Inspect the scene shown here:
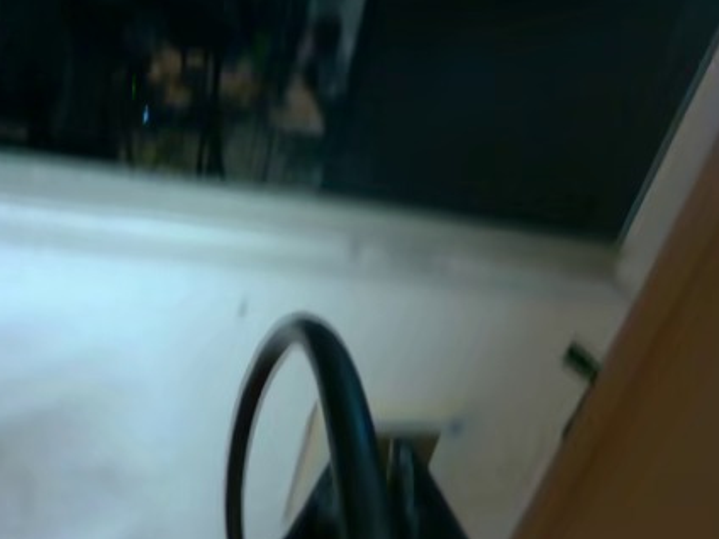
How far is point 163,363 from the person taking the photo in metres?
0.378

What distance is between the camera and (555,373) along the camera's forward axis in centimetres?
47.5

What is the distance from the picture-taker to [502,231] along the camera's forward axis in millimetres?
425

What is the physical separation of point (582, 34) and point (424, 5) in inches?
4.79

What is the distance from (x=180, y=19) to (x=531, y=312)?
0.322m

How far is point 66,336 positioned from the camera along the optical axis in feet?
1.157

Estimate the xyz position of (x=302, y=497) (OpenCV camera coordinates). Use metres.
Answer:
(-0.047, 0.192, 0.466)

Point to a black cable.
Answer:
[336,388]

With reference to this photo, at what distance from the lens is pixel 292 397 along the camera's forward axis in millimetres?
413

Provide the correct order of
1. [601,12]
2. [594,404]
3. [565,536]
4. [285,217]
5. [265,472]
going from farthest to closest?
1. [565,536]
2. [594,404]
3. [265,472]
4. [601,12]
5. [285,217]

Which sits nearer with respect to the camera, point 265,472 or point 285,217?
point 285,217

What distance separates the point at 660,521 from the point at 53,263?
49.3 cm

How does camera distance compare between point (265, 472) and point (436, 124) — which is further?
point (265, 472)

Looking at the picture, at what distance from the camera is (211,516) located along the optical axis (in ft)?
1.526

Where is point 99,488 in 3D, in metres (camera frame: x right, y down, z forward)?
(-0.196, 0.166, 0.421)

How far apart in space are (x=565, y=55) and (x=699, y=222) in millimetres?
166

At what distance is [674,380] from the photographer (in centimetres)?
43.0

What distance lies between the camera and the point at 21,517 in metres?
0.417
